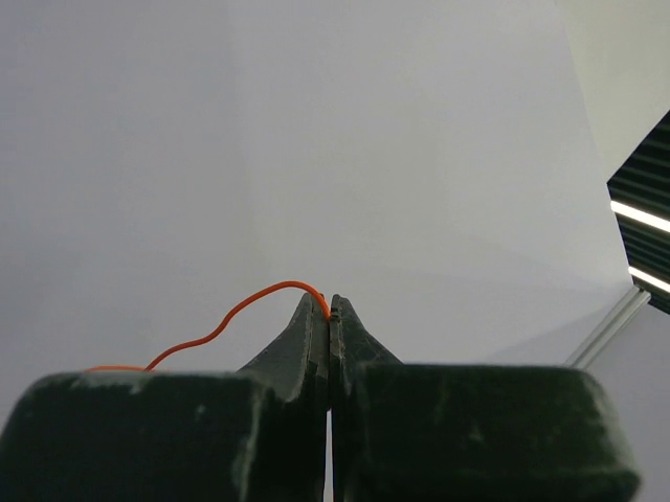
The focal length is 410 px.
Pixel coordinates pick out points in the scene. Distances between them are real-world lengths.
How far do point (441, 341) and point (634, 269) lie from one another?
3.700 m

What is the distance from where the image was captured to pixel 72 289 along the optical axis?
292 mm

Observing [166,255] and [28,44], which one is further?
[166,255]

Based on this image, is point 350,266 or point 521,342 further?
point 521,342

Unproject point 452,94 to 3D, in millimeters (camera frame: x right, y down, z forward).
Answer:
(112, -153, 394)

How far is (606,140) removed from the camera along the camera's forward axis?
2.421ft

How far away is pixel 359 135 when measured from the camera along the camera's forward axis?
36.3 cm

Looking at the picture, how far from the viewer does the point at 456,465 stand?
3.0cm

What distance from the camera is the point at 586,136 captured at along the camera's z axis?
53.0cm

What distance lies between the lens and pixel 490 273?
22.22 inches

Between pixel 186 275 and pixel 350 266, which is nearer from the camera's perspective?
pixel 186 275

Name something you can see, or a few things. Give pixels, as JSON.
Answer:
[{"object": "orange-red strand", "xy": [235, 309]}]

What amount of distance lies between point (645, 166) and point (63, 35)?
2796mm

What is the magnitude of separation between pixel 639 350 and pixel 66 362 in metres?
0.957

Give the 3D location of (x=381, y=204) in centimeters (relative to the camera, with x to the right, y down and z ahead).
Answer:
(4.5, -4.9, 41.1)

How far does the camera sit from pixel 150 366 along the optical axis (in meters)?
0.351

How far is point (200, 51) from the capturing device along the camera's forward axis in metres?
0.271

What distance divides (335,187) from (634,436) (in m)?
0.776
